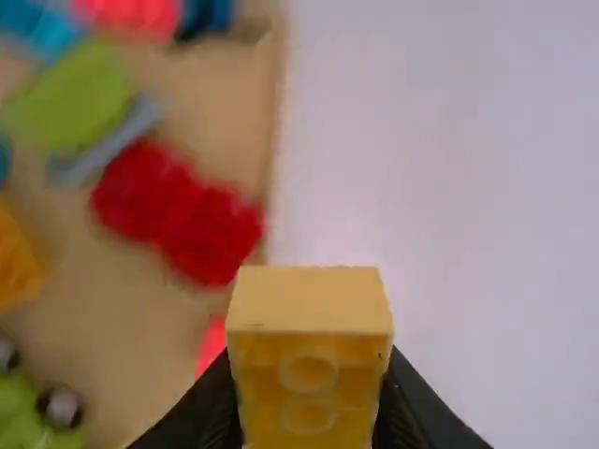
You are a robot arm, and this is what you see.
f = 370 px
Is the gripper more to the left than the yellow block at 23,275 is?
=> No
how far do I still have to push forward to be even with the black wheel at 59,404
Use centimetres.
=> Still 8.1cm.
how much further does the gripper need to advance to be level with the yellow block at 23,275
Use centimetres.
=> Around 9.9cm to go.
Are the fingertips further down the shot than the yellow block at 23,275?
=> Yes.
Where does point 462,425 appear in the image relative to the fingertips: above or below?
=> Point 462,425 appears below the fingertips in the image.
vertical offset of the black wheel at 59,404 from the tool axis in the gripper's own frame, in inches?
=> You'd move 4.8in down.
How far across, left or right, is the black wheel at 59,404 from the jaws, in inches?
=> About 6.0in to the left, I think.
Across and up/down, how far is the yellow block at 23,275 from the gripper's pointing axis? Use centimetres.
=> You'd move 15.8cm to the left and 4.0cm down.
